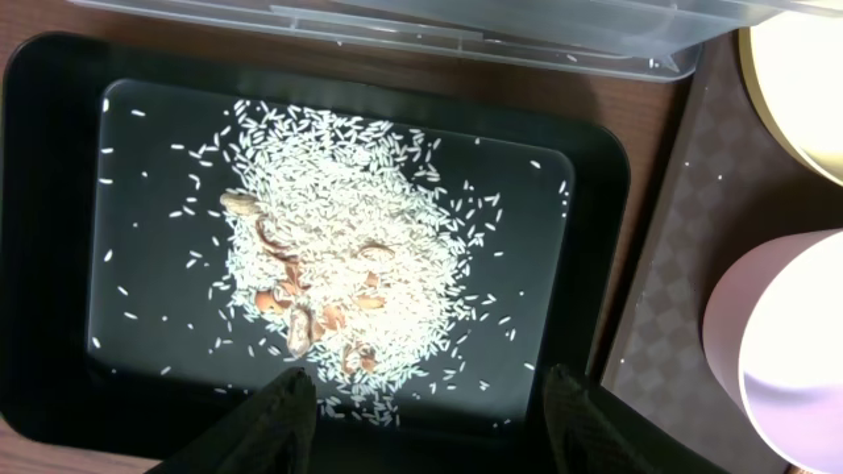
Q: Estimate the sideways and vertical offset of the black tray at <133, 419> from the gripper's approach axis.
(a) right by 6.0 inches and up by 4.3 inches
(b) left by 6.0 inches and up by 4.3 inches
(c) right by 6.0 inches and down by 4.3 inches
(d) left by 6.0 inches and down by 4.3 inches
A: (d)
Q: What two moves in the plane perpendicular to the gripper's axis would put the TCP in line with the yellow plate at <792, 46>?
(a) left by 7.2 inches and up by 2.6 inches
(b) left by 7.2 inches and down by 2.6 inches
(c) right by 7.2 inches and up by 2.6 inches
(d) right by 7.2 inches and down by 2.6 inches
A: (c)
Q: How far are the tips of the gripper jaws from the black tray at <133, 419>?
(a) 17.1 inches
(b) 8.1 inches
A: (b)
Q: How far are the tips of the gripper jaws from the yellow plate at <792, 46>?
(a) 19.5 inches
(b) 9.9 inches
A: (b)
